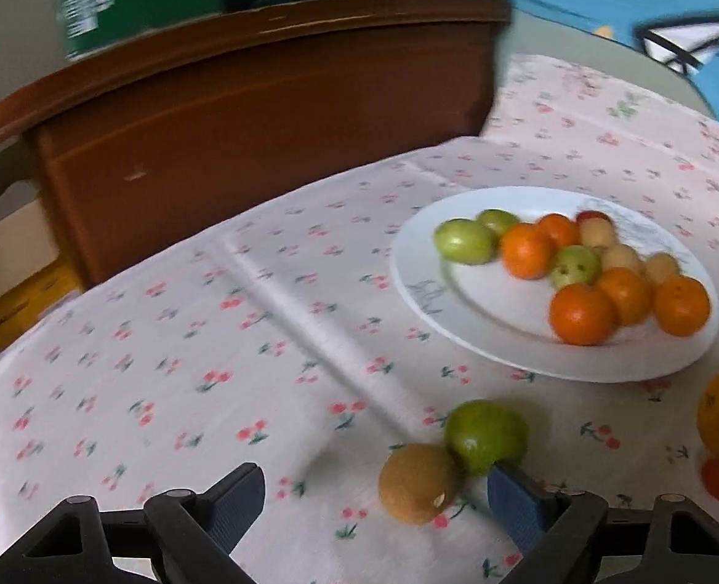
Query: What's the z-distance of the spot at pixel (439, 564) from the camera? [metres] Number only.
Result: 0.135
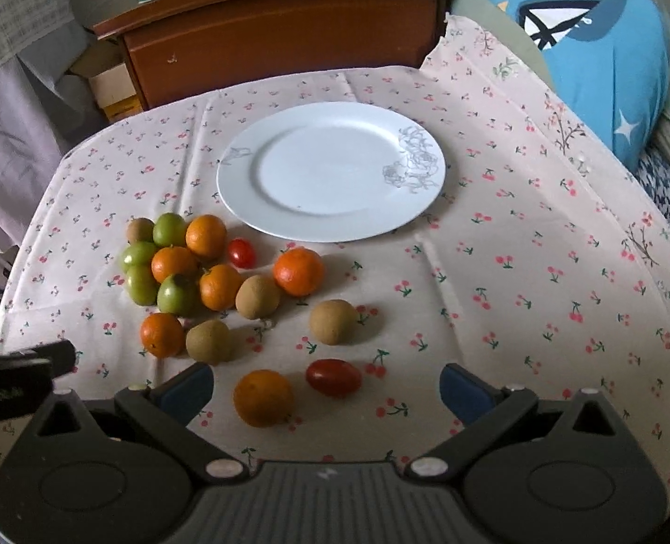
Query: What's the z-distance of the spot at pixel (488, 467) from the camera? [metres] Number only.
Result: 0.052
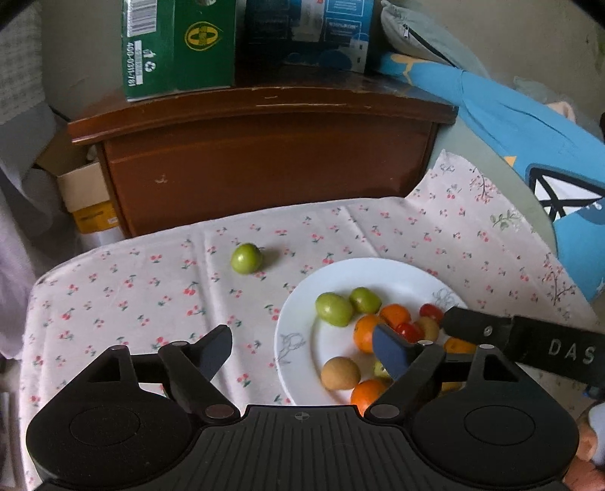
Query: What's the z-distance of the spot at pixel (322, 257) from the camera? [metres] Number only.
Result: 0.318
